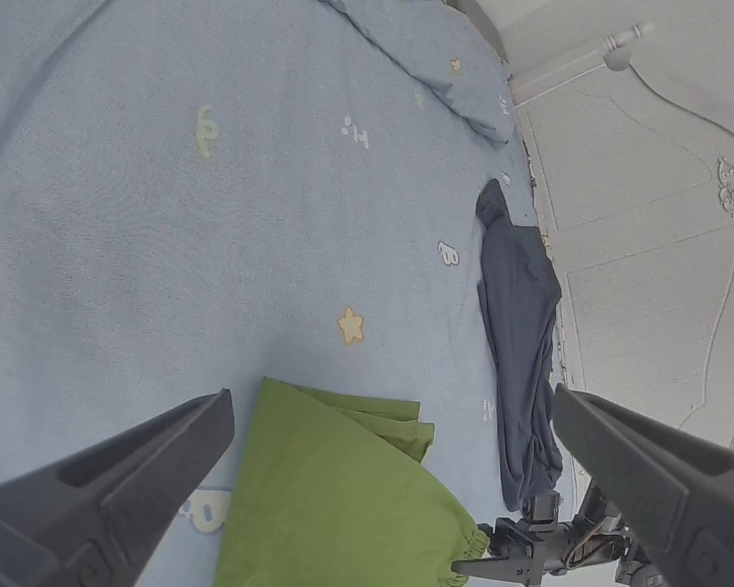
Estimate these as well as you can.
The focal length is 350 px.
1. In the actual world, the spot at pixel 549,125 is how far from the spot at pixel 459,101 in centimetres? Use a full sentence.
From the spot at pixel 549,125 to the spot at pixel 459,101 it is 59.6 cm.
2. Estimate depth: the spot at pixel 588,40. Report lengths in centimetres. Use a full sentence.
Along the camera's viewing axis, the spot at pixel 588,40 is 94.5 cm out.
3. I'm trying to tell which is farther from the camera, the spot at pixel 115,303 or the spot at pixel 239,175. Use a full sentence.
Of the pair the spot at pixel 115,303 and the spot at pixel 239,175, the one farther out is the spot at pixel 239,175.
4. closest to cam between the spot at pixel 109,147 and the spot at pixel 395,37? Use a full sentence.
Comparing how far the spot at pixel 109,147 and the spot at pixel 395,37 are from the camera, the nearer is the spot at pixel 109,147.
